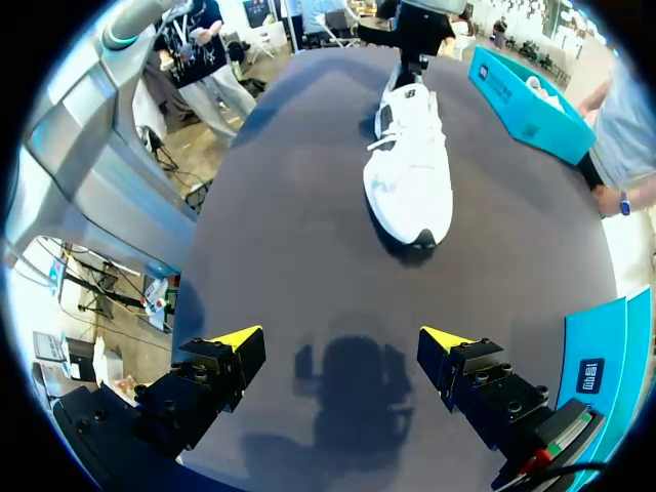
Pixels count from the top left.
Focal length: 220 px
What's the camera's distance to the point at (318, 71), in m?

0.488

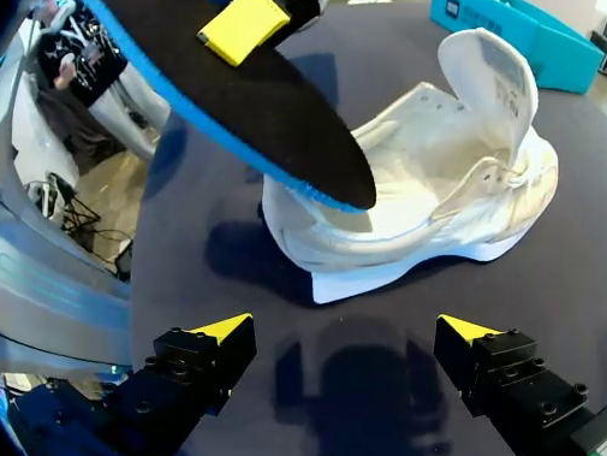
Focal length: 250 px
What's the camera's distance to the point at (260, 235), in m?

0.244

